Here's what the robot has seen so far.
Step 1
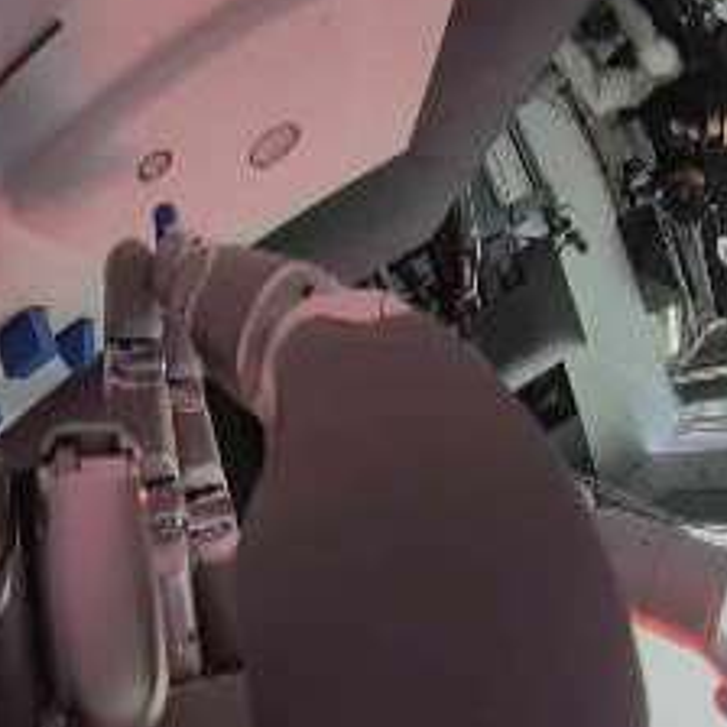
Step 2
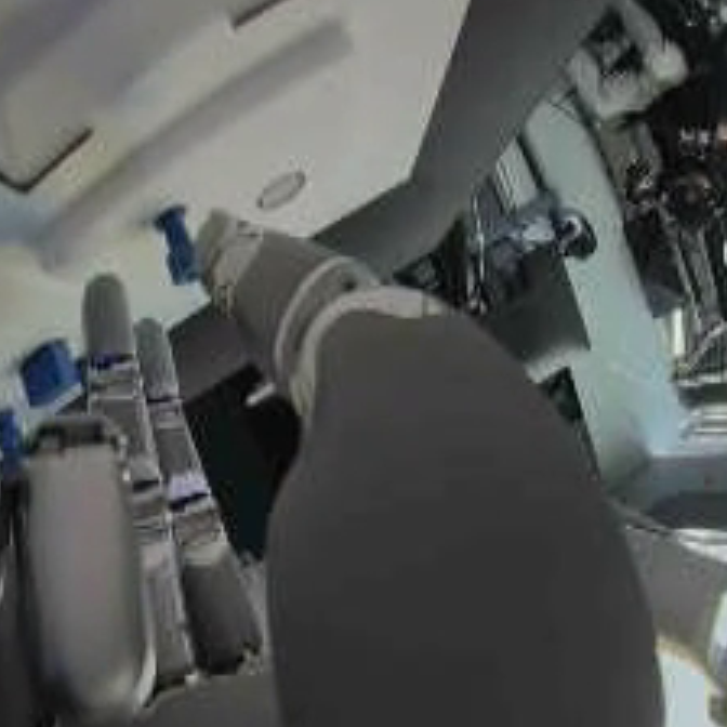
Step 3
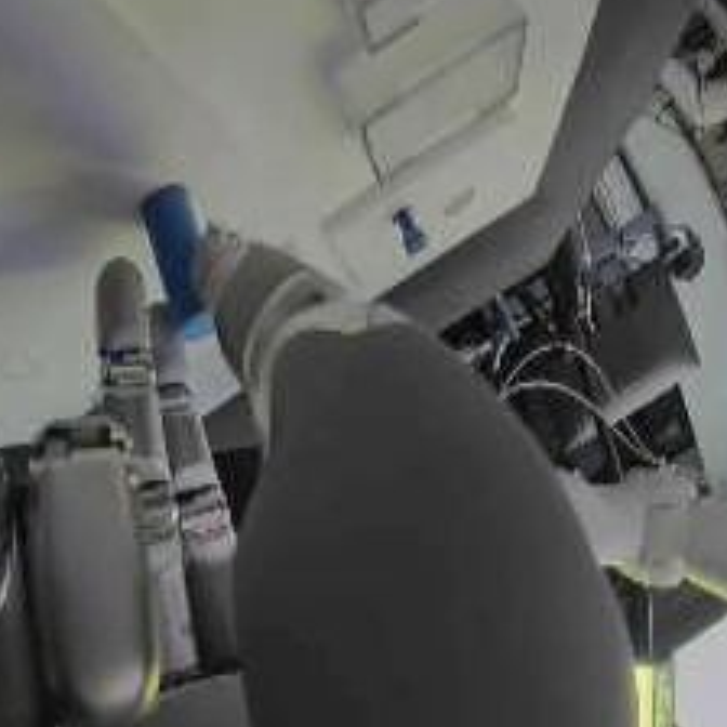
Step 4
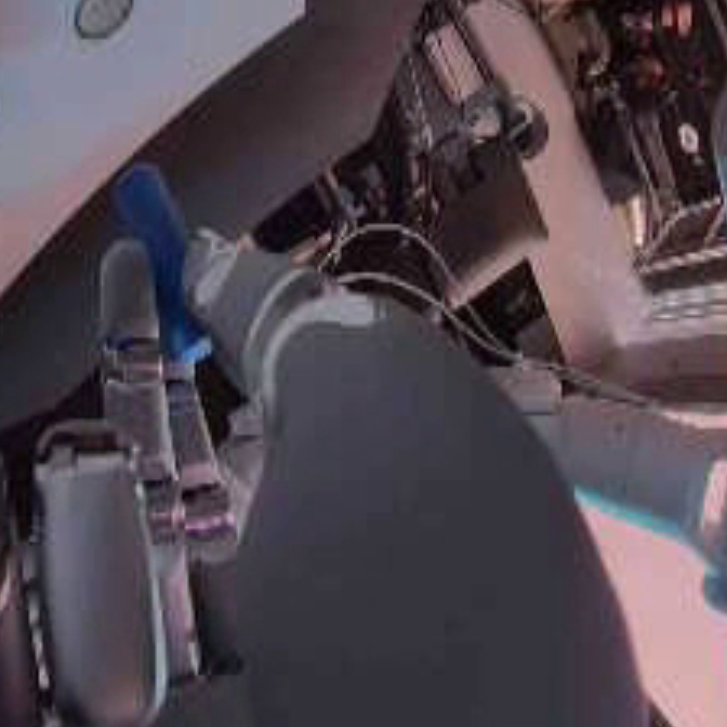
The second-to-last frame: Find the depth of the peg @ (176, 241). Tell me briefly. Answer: 12.0 cm, roughly.
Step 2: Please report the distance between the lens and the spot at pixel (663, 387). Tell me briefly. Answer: 284.3 cm.
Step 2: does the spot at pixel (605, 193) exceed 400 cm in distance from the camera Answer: No
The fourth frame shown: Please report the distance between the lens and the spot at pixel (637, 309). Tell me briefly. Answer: 299.5 cm.
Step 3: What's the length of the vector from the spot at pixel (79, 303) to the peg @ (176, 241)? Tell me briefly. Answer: About 7.5 cm.
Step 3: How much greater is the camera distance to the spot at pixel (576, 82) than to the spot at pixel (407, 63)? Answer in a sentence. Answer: The spot at pixel (576, 82) sits 9.3 cm further back.
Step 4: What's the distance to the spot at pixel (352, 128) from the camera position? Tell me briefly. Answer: About 49.7 cm.
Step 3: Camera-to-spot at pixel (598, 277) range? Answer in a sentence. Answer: The spot at pixel (598, 277) sits about 150.8 cm away.
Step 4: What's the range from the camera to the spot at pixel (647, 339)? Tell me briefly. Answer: 303.2 cm.
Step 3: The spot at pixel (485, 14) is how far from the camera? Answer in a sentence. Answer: It's 12.6 cm away.
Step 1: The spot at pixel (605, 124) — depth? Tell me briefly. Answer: Maybe 249.7 cm.
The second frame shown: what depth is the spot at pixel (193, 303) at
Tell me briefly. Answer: Maybe 24.4 cm.
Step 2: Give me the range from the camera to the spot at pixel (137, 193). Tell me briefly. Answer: Around 11.2 cm.
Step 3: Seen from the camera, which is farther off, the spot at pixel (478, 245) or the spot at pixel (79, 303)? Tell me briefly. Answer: Looks like the spot at pixel (478, 245).
